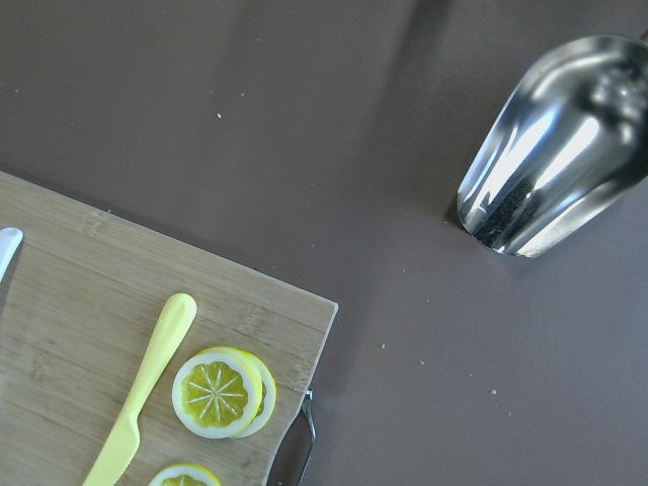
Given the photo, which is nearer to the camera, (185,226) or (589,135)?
(589,135)

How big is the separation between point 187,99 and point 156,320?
0.164m

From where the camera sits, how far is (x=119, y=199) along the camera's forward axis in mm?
354

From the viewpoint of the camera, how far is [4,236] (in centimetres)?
33.4

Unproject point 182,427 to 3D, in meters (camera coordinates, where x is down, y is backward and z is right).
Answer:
(0.129, -0.324, -0.099)

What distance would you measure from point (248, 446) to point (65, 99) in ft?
0.964

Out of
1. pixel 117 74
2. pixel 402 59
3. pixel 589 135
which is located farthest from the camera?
pixel 117 74

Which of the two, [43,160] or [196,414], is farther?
[43,160]

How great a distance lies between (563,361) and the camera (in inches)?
12.50

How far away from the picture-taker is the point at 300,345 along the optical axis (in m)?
0.319

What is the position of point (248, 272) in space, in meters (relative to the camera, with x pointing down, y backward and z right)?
(0.022, -0.326, -0.053)

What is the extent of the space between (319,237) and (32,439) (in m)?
0.252

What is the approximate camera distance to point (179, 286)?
329 millimetres

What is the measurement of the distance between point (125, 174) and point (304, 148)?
0.452 feet

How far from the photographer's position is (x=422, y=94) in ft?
1.096

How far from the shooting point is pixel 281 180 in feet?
1.122

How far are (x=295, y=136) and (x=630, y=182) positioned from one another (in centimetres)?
22.1

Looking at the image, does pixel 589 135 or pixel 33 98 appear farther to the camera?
pixel 33 98

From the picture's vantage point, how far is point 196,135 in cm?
35.0

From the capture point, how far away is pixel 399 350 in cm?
32.9

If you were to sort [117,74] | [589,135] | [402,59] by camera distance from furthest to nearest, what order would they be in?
[117,74] → [402,59] → [589,135]

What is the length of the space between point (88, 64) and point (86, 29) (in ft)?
0.091

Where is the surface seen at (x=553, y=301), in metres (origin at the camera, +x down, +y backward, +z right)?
(0.041, -0.320, 0.156)
